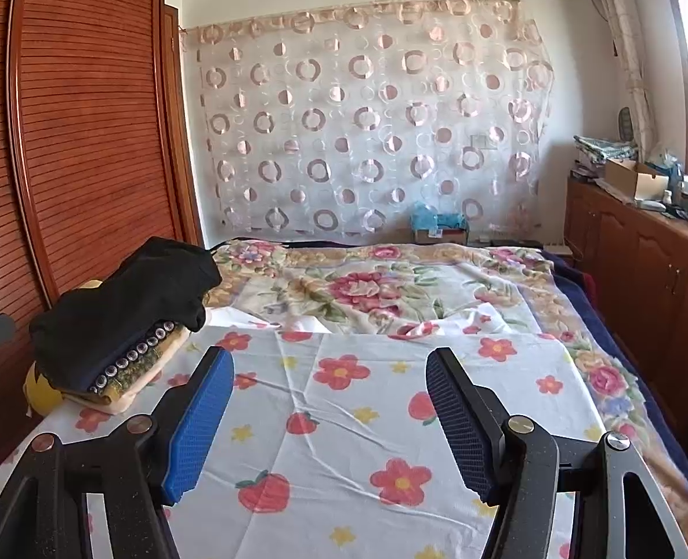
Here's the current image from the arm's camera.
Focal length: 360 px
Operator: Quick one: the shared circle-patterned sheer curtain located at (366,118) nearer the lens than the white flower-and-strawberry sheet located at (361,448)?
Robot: No.
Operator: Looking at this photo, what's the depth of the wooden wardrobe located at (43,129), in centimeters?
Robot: Roughly 68.1 centimeters from the viewpoint.
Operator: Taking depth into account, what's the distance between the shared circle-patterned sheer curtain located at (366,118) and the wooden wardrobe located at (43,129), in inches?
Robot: Close to 68.0 inches.
